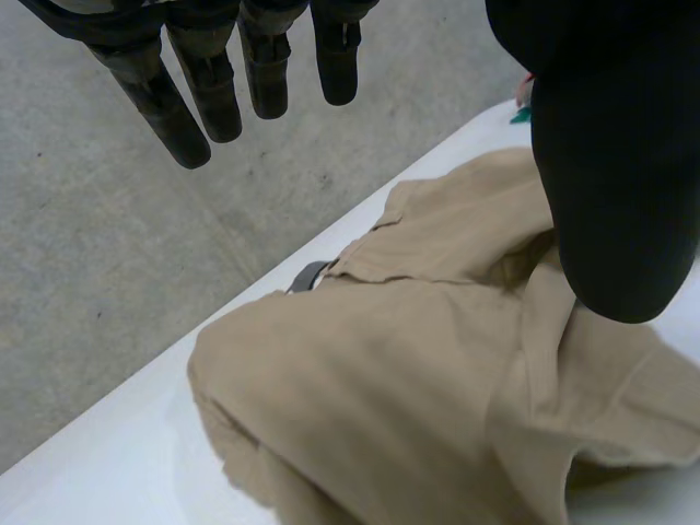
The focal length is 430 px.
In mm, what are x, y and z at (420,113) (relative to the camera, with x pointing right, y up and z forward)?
(138, 304, 852)

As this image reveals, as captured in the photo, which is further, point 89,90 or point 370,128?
point 370,128

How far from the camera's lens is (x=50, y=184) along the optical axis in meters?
0.57

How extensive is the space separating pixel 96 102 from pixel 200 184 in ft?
0.56

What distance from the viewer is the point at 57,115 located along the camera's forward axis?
1.855 ft

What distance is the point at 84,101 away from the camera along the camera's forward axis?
578 millimetres

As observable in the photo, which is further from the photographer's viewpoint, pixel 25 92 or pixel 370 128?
pixel 370 128

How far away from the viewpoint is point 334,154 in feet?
2.54

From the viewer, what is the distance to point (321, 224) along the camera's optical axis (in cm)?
77.8

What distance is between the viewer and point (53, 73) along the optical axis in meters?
0.56

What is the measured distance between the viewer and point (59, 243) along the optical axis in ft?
1.93

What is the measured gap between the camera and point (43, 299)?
1.933 feet

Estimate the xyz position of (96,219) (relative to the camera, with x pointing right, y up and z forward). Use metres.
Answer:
(-0.360, 0.066, 0.604)

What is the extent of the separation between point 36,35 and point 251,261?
16.16 inches

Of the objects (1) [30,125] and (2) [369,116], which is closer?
(1) [30,125]

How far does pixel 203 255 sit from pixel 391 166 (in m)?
0.39

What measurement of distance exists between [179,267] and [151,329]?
10.5cm

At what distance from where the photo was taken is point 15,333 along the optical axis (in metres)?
0.58

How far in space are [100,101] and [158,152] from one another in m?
0.10

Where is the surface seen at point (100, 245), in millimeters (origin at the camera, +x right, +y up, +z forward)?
(-359, 30, 611)

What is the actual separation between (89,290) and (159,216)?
0.473 ft
